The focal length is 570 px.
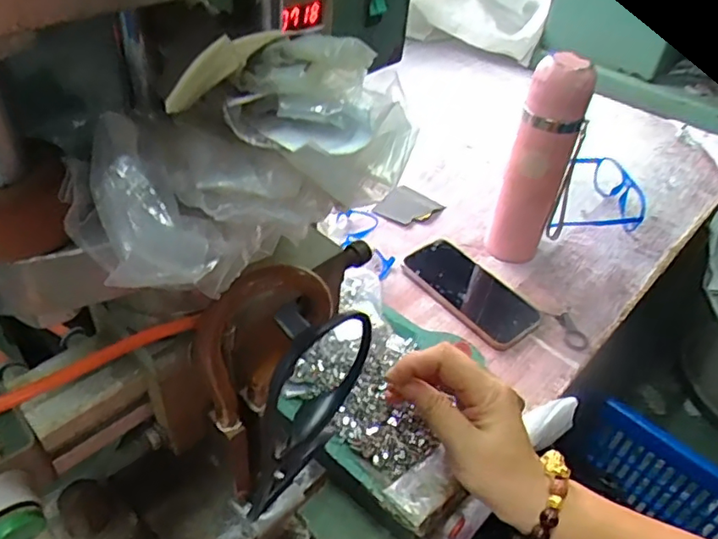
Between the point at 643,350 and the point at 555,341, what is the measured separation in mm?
1036

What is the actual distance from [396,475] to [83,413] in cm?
26.9

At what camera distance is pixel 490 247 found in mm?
706

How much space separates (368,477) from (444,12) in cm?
97.2

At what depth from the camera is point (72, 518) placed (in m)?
0.240

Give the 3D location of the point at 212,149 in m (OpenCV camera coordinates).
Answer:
(-0.037, -0.030, 0.143)

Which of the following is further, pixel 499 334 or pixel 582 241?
pixel 582 241

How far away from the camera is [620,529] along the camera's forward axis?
0.366 metres

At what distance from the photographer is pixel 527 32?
42.93 inches

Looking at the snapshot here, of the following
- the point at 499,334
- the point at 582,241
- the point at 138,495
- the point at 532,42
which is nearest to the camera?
the point at 138,495

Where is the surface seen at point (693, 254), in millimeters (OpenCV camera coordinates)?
(564, -25, 962)

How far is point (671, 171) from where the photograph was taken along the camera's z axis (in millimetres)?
906

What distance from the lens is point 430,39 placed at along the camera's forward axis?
4.287 feet

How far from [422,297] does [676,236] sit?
38.2 cm

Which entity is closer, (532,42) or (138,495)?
(138,495)

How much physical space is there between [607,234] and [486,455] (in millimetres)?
482

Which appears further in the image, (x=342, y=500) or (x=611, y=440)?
(x=611, y=440)

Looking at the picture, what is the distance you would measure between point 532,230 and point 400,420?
0.347m

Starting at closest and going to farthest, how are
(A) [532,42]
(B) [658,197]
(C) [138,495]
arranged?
(C) [138,495], (B) [658,197], (A) [532,42]

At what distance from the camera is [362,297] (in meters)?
0.507

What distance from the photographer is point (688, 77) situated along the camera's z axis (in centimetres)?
112.7

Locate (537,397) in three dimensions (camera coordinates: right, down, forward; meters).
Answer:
(0.175, 0.125, 0.560)

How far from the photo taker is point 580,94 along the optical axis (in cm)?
55.8
